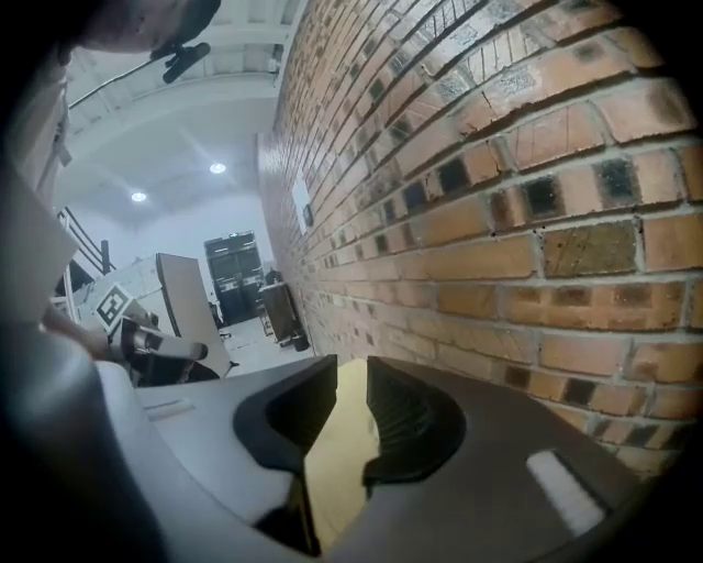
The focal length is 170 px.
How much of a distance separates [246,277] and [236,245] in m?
1.11

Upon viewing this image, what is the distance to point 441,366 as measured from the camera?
0.30 m

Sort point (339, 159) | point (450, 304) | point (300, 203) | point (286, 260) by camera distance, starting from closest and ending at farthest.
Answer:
1. point (450, 304)
2. point (339, 159)
3. point (300, 203)
4. point (286, 260)

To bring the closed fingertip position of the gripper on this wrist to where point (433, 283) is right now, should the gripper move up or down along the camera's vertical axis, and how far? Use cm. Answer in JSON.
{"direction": "up", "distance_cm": 3.9}

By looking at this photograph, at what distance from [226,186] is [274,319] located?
4964 mm

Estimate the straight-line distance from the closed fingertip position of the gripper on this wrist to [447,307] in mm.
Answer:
228

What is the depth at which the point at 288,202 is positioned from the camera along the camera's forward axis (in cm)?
113.1

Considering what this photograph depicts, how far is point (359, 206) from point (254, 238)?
5.76 meters

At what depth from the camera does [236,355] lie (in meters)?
2.50

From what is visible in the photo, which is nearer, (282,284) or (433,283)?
(433,283)

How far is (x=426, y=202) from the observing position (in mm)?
242

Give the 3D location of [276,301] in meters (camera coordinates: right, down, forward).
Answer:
(-1.230, 0.434, 2.525)

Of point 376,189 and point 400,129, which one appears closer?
point 400,129

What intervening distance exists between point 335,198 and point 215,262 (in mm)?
5892

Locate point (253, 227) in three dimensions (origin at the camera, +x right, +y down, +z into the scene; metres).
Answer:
(-3.272, -1.583, 4.893)

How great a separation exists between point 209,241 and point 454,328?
20.999 feet

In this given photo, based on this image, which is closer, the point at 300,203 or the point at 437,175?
the point at 437,175

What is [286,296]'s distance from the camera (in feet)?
8.69

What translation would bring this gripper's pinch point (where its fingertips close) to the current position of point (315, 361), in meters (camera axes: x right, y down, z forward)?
(-0.016, 0.002, -0.009)

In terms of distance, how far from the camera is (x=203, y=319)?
1.84 m

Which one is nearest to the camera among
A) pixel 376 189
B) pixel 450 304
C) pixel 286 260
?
pixel 450 304

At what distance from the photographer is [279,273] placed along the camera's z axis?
363.8 centimetres

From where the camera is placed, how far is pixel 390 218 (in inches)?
12.72

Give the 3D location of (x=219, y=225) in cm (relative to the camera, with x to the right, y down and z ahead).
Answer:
(-425.7, -156.8, 435.5)

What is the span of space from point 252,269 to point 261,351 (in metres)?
3.38

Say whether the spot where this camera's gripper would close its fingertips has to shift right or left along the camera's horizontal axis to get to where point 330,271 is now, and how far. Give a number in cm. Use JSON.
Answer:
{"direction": "left", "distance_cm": 9.0}

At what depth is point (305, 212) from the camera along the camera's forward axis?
769 millimetres
